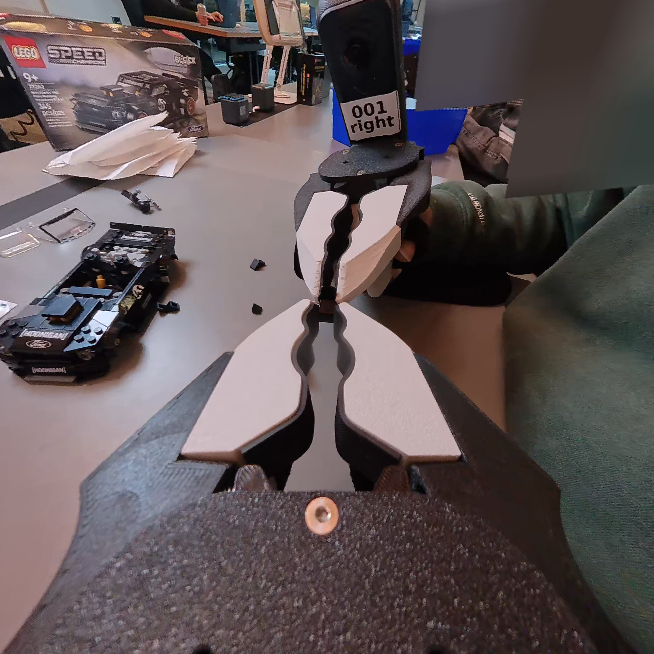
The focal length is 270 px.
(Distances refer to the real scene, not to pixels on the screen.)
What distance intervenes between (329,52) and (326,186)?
7.0 centimetres

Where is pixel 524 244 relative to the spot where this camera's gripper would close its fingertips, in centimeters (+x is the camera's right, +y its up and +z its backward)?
(21.9, 8.2, -15.9)

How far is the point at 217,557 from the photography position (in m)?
0.044

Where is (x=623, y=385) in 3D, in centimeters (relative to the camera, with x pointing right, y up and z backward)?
(16.8, -3.3, -15.5)

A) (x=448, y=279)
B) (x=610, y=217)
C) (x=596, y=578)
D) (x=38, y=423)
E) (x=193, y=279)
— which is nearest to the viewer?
(x=596, y=578)

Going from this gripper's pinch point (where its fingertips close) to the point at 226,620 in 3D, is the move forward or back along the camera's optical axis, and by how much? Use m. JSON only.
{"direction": "back", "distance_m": 0.106}

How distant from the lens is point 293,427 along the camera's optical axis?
70 millimetres

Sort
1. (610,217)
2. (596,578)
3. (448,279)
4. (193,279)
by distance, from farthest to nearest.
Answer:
(448,279), (193,279), (610,217), (596,578)

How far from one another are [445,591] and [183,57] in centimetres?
71.5

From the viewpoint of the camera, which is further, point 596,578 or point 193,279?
point 193,279

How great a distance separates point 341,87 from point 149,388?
0.247 metres

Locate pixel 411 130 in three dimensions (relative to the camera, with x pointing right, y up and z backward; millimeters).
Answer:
(191, 442, -617)

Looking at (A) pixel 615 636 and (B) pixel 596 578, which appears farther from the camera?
(B) pixel 596 578

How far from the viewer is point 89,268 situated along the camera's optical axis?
241 mm

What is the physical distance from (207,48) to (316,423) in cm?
411.5

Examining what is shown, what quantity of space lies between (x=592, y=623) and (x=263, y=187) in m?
0.516

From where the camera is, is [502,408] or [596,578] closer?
[596,578]

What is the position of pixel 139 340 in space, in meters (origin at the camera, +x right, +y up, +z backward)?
(-0.155, -0.011, -0.228)

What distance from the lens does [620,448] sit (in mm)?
143

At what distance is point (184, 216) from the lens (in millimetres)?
365

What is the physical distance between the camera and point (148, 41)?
0.434 metres

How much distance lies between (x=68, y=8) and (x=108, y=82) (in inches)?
225.91

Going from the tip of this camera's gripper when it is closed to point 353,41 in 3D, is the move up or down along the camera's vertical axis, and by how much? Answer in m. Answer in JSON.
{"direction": "up", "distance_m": 0.152}

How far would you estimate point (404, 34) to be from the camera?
9.984 feet

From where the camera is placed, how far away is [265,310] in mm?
268

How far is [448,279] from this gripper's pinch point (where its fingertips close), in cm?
22.0

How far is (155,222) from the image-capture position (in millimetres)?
348
